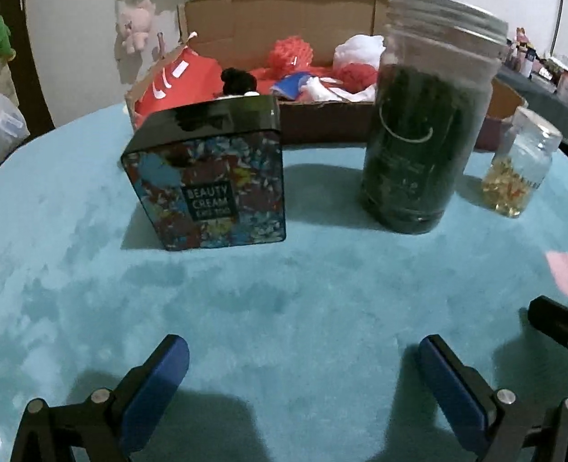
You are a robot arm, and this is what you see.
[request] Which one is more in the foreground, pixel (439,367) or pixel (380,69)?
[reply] Pixel (439,367), I think.
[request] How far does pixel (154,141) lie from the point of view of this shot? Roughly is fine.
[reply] Depth: 100 millimeters.
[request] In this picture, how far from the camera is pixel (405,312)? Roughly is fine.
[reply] 114 millimeters from the camera.
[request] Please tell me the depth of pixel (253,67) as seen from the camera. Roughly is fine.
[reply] Maybe 373 millimeters.
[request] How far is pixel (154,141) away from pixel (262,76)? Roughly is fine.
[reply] approx 310 millimeters
